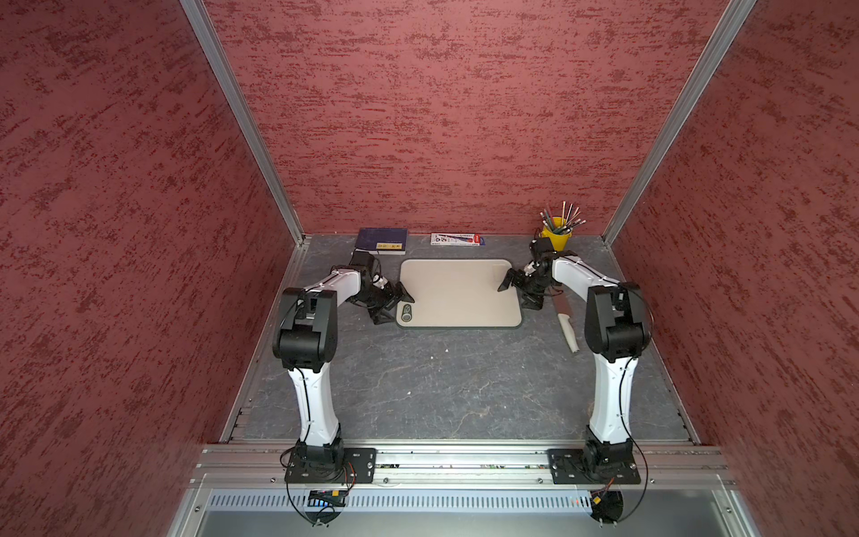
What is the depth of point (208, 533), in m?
0.700
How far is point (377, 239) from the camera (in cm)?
121.0
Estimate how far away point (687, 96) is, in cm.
84.9
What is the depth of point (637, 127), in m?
0.942
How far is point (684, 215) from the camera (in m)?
0.893
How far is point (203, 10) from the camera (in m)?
0.724
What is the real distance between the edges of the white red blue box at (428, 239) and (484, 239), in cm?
21.1
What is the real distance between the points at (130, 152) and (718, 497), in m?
1.407
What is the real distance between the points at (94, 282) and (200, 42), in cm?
59.0
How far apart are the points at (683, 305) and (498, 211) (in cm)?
62.6
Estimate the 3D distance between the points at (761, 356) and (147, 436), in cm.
124.7
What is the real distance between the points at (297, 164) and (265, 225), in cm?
22.2
